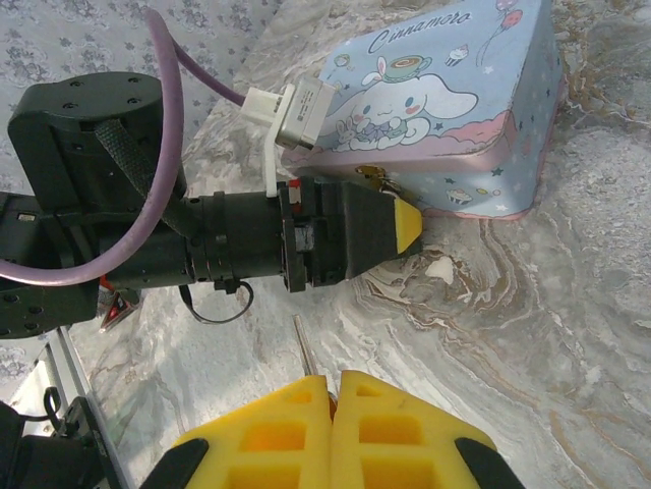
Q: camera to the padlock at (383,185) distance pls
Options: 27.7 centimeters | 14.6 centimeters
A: 27.7 centimeters
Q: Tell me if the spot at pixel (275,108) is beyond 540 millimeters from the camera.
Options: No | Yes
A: No
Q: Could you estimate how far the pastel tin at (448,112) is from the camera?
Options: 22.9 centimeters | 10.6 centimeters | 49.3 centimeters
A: 22.9 centimeters
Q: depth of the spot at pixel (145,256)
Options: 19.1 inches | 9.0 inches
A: 9.0 inches
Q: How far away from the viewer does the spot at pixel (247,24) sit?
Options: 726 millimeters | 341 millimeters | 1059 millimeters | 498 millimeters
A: 726 millimeters
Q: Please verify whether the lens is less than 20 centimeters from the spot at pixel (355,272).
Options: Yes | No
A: No
